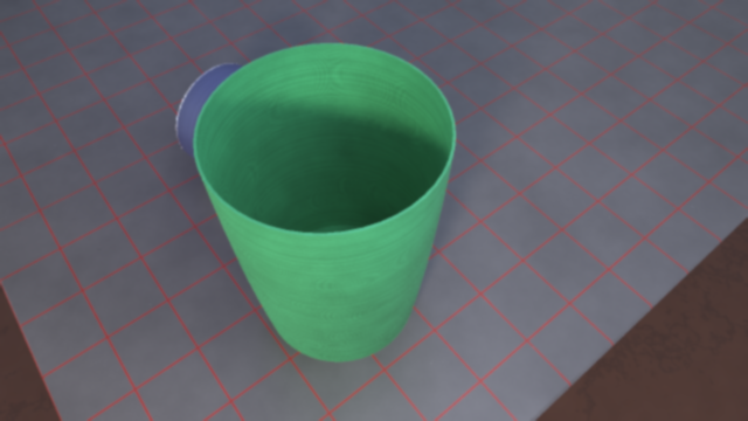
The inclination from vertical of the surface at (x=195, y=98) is 60°.
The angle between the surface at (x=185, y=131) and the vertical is 22°.
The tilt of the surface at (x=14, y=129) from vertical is 90°.
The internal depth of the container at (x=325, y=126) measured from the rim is 0.166 m.
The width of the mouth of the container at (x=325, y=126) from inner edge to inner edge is 0.121 m.
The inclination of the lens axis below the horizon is 55°.
